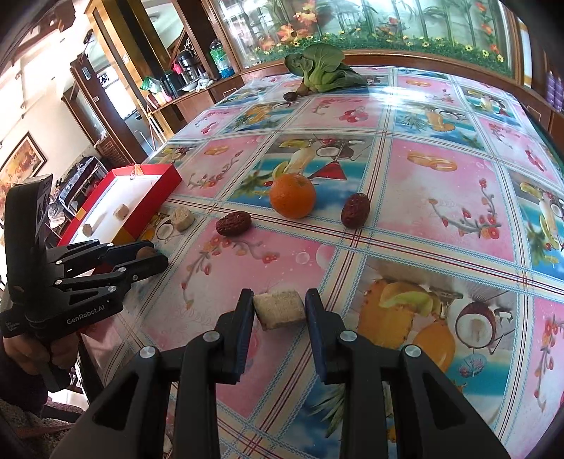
The image puts the fruit at (145, 251) at a depth of 7 inches.
Of the pair the surface at (283, 422) and the surface at (420, 209), the one farther out is the surface at (420, 209).
The beige block at (279, 311) and the surface at (395, 78) differ in depth, and the closer of them is the beige block at (279, 311).
Straight-line distance, the surface at (420, 209) to the surface at (454, 309): 3 inches.
